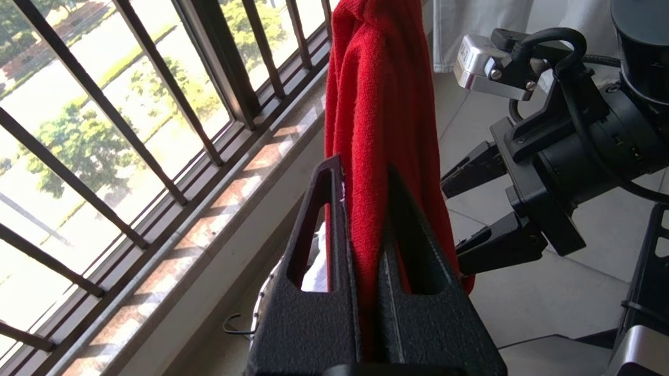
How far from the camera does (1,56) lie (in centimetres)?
57.6

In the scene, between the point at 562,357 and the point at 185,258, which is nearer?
the point at 562,357

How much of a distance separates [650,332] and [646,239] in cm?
14.8

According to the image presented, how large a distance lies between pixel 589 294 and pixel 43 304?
1213 millimetres

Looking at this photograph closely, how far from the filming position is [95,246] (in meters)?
0.835

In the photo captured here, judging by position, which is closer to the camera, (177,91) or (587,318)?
(177,91)

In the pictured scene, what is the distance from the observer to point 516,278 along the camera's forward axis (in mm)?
1084

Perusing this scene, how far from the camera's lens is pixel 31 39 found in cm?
59.8

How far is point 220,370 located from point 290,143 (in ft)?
2.006

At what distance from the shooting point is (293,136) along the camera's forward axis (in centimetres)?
110.4

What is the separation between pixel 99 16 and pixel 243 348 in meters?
0.832

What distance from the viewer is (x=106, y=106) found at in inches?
27.94

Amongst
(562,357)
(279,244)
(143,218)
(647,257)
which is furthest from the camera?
(279,244)

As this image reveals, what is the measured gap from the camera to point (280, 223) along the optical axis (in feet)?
3.899

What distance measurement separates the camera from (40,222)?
2.346 ft

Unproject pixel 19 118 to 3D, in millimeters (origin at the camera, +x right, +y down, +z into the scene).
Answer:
(-492, -108, 627)

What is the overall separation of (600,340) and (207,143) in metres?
0.870

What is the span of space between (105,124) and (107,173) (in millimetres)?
102

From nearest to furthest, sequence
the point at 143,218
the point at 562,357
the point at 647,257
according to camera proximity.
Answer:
the point at 647,257
the point at 562,357
the point at 143,218

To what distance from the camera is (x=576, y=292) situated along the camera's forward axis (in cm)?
104.0

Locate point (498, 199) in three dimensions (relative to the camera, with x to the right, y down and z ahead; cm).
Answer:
(47.2, 3.3, 122.2)

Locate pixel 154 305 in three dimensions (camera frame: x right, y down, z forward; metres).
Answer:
(-0.386, 0.252, 0.879)
